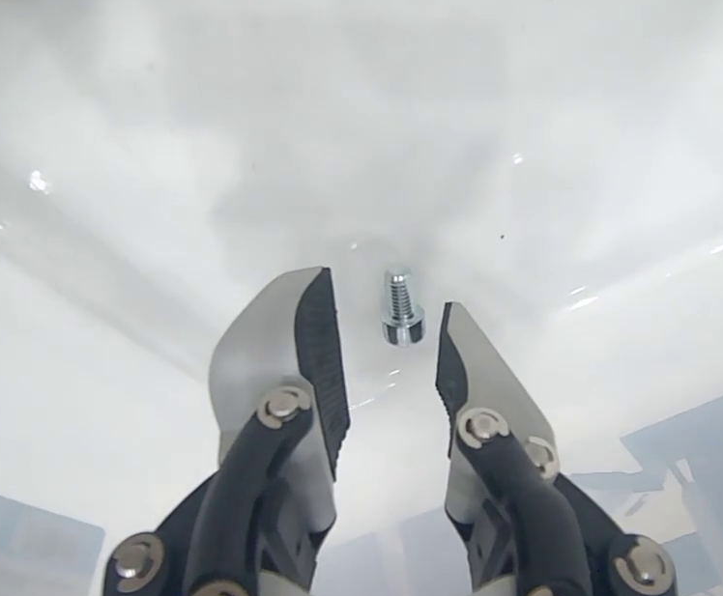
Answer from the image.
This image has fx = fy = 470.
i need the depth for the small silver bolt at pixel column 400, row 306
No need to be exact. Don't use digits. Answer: Fifteen centimetres.
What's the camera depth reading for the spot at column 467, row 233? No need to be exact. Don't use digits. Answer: Thirteen centimetres.
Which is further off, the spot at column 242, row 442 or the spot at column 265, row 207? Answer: The spot at column 265, row 207.
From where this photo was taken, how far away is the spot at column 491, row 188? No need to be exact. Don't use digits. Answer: Twelve centimetres.
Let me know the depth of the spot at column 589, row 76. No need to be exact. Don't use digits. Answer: Ten centimetres.
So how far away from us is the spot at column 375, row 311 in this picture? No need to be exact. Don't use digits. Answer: Fifteen centimetres.
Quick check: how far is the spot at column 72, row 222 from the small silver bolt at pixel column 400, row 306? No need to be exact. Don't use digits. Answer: Nine centimetres.
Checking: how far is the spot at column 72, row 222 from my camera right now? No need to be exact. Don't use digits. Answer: Twelve centimetres.
